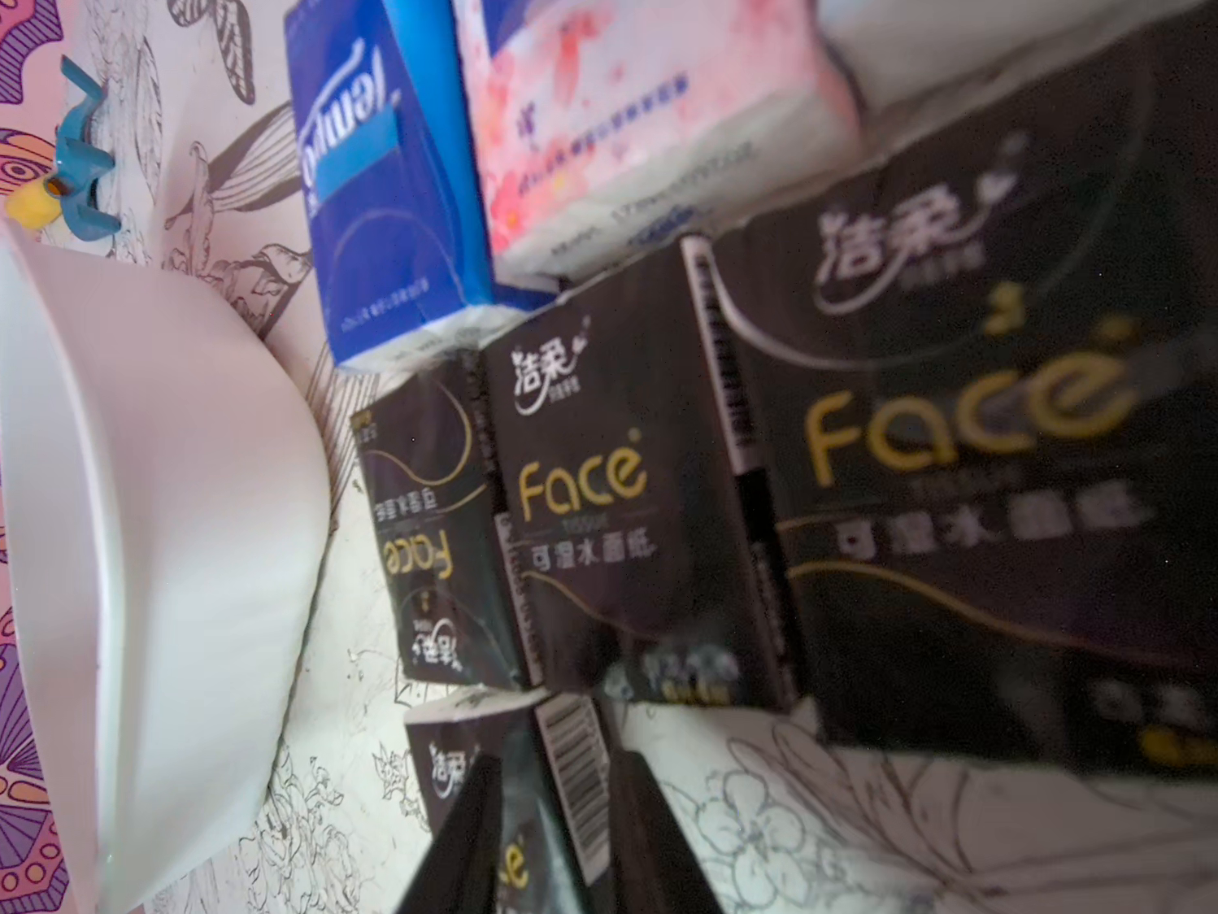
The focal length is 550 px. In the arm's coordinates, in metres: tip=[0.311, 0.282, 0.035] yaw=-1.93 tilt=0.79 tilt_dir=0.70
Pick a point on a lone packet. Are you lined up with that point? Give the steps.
Lone packet: at (442, 759)
Going straight down, the gripper lands at: (565, 780)
Error right in the image ~ -0.029 m
Error up in the image ~ -0.007 m, ignoring height (the point only appears above the landing spot because of the viewpoint)
Image right, in the arm's axes = (cos(yaw), sin(yaw)) = (cos(-1.93), sin(-1.93)) = (-0.352, -0.936)
Image up, in the arm's axes = (-sin(yaw), cos(yaw)) = (0.936, -0.352)
Move = error right * image right + error up * image up = -0.029 * (-0.352, -0.936) + (-0.007) * (0.936, -0.352) = (0.004, 0.030) m
Goal = tip + move = (0.311, 0.282) + (0.004, 0.030) = (0.315, 0.312) m
Length of the move = sqrt(0.004**2 + 0.030**2) = 0.030 m
Lined up (within 0.02 m)? 0.030 >= 0.02, so no
